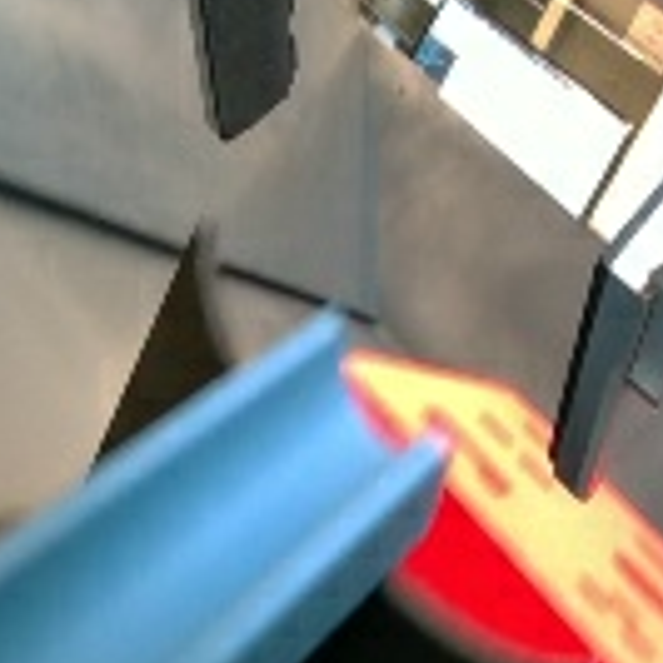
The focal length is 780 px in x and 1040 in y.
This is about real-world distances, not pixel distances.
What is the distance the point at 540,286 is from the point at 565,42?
7.211 ft

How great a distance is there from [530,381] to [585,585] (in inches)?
12.10

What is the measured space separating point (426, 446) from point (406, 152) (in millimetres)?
527

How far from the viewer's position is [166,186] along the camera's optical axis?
43.8 centimetres

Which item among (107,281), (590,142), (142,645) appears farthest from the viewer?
(590,142)

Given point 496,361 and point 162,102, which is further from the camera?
point 496,361

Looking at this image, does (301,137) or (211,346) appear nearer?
(211,346)

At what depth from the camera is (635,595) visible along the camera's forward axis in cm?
31.3

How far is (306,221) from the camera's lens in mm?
566

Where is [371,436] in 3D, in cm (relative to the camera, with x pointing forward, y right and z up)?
(16.8, 0.9, -1.7)

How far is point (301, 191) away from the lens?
0.568 metres

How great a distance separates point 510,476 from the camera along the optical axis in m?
0.330

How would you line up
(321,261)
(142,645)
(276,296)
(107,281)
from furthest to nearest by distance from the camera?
1. (321,261)
2. (276,296)
3. (107,281)
4. (142,645)

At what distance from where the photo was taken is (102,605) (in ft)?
0.440

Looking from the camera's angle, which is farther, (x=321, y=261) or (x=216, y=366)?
(x=321, y=261)

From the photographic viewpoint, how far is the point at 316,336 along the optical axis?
6.52 inches

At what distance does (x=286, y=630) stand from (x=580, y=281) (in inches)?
19.37

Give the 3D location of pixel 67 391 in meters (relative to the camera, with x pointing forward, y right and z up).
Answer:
(0.266, -0.089, -0.015)

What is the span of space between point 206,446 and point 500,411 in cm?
29.1

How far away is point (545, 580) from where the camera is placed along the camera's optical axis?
0.836 feet

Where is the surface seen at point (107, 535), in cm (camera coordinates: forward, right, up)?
(13.6, -3.9, -2.7)

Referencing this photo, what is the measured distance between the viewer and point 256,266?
50.4 centimetres
